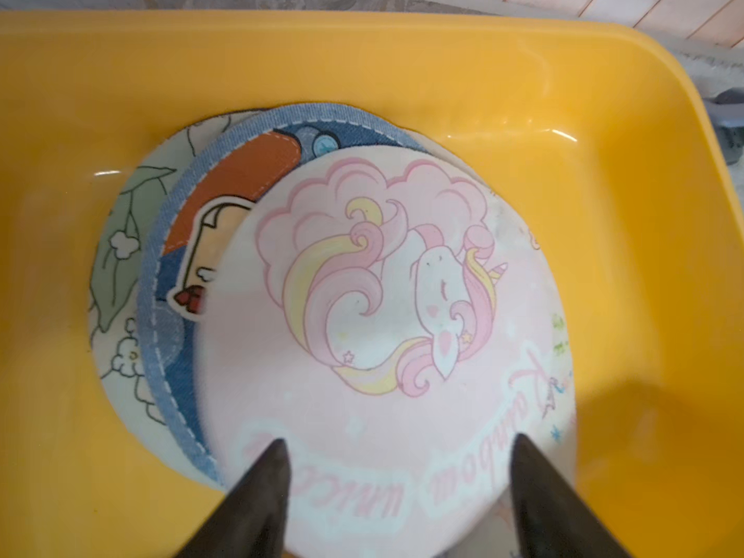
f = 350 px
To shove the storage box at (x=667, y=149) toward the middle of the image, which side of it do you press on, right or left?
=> Right
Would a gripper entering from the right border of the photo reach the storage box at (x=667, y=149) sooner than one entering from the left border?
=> Yes
